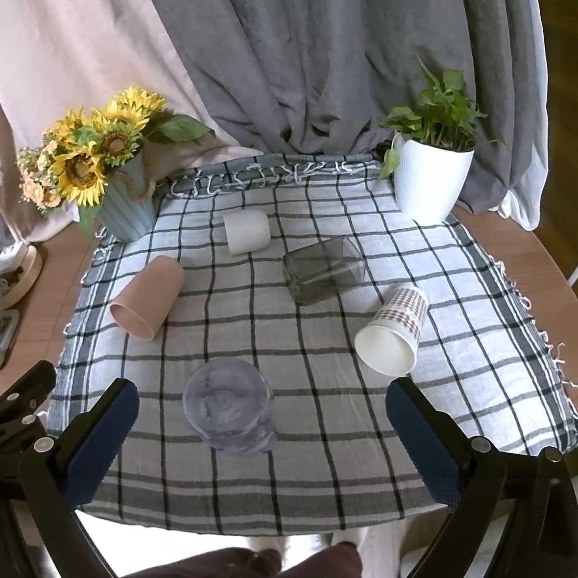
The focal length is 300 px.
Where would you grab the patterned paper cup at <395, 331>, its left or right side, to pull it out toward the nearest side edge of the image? right
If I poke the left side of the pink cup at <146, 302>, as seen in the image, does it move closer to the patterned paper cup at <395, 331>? yes
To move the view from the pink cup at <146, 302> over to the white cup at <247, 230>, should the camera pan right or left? right
